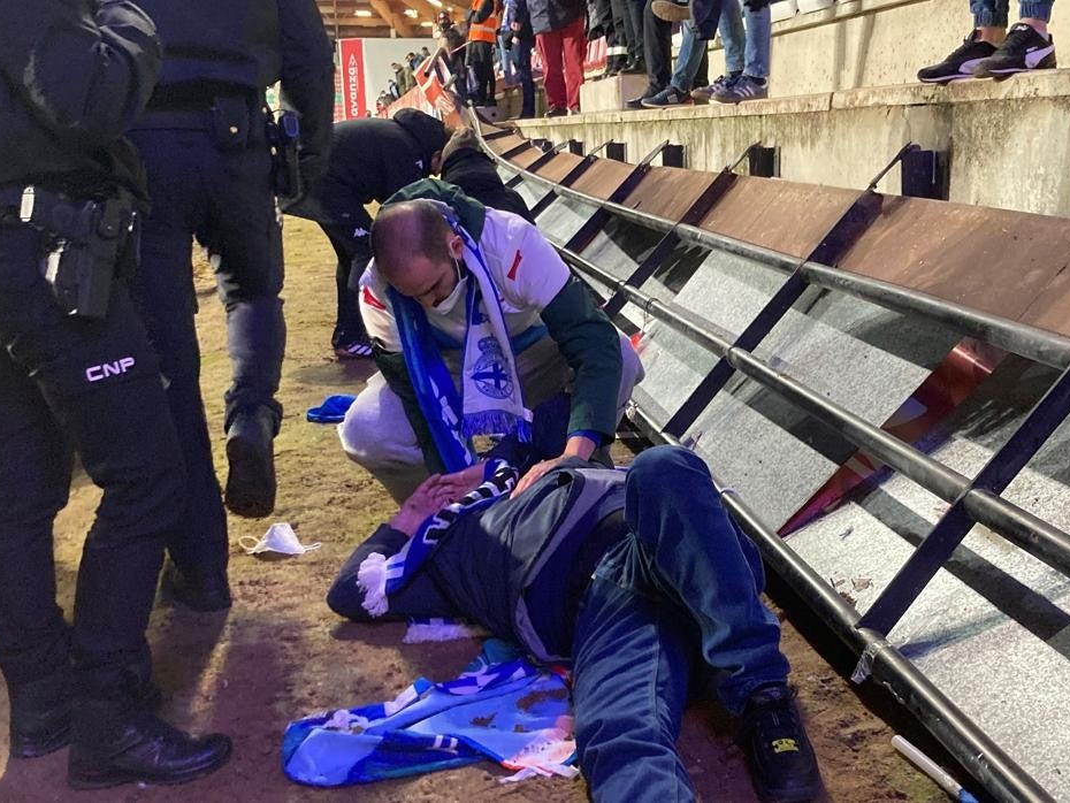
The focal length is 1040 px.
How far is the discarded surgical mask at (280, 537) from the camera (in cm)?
343.6
